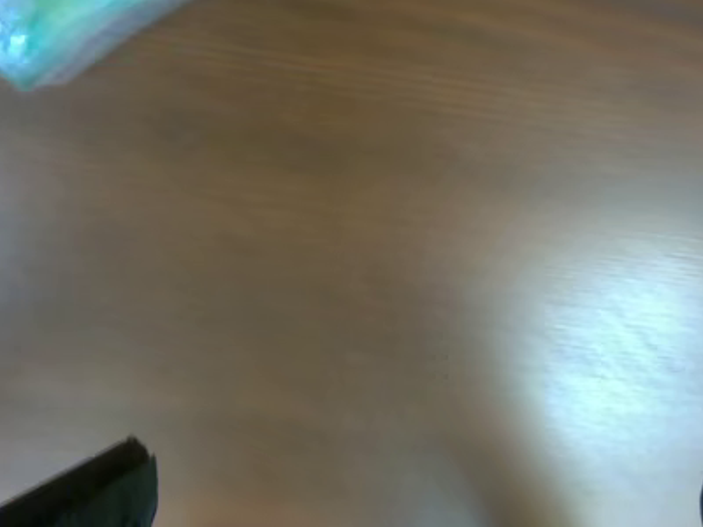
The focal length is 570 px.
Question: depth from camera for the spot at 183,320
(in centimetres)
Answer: 25.0 cm, roughly.

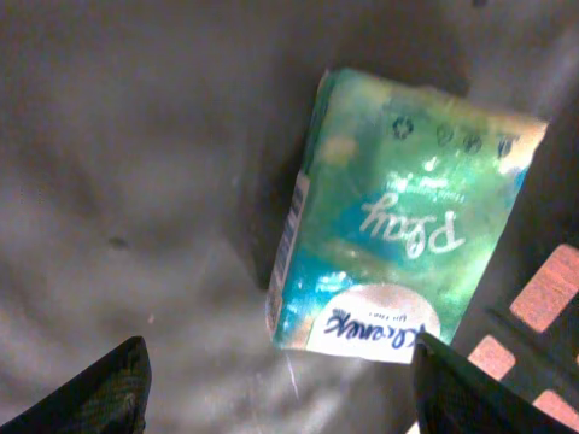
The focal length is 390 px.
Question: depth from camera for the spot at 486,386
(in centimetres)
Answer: 6.8 cm, roughly.

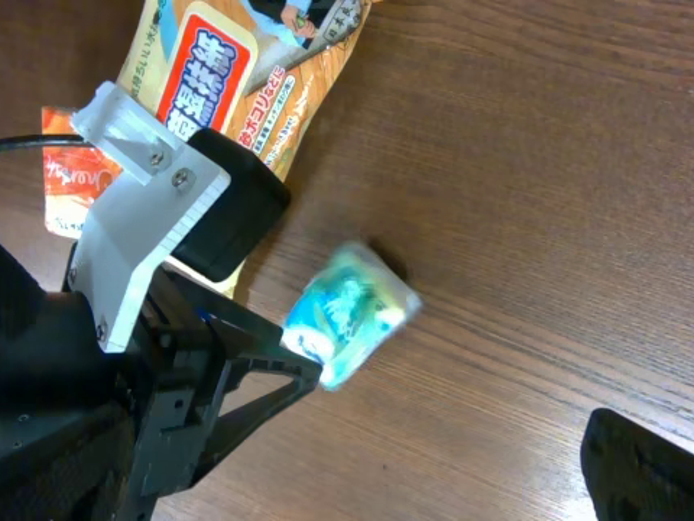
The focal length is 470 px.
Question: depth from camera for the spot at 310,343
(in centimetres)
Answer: 26.5 cm, roughly.

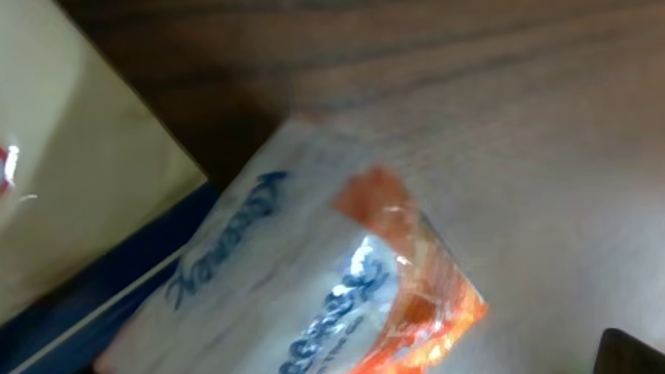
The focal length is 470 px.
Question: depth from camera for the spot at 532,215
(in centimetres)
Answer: 16.1 cm, roughly.

